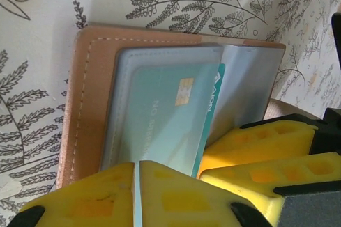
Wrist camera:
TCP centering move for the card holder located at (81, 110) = 2 cm left, 3 cm up
